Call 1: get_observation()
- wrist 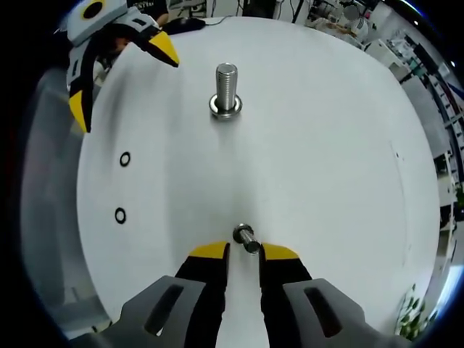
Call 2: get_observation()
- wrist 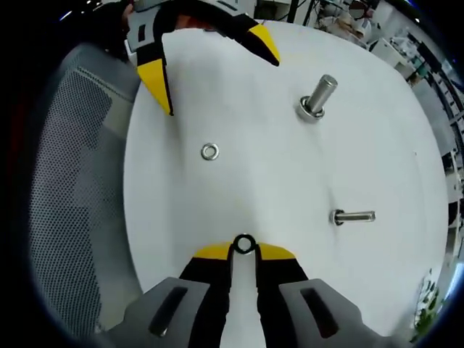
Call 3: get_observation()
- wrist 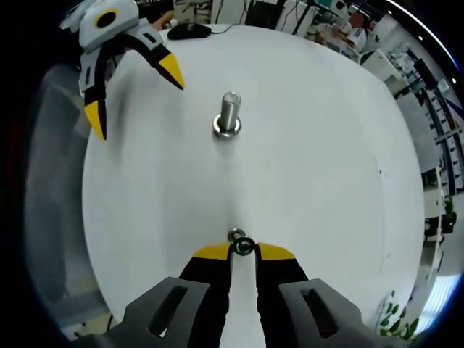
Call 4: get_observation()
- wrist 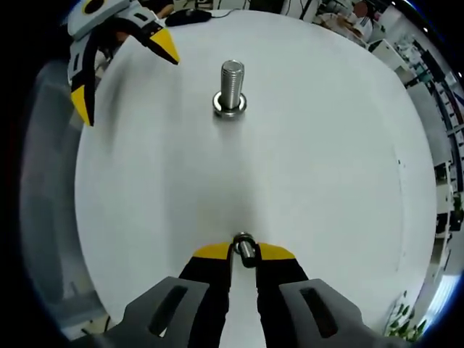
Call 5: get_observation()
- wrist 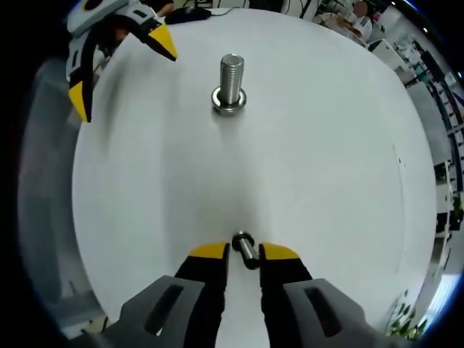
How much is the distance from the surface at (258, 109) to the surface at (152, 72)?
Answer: Close to 166 millimeters.
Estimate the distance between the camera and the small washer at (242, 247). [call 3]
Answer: Estimated at 122 millimeters.
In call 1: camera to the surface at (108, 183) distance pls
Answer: About 140 millimeters from the camera.
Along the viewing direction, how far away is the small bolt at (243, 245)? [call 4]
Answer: 119 millimeters, roughly.
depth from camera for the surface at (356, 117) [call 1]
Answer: It's 190 millimeters away.
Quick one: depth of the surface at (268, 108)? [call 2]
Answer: Around 174 millimeters.
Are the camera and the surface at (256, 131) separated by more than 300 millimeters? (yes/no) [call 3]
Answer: no
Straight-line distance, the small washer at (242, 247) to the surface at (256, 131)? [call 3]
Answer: That's roughly 151 millimeters.
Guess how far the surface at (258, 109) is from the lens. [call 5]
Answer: Roughly 161 millimeters from the viewpoint.
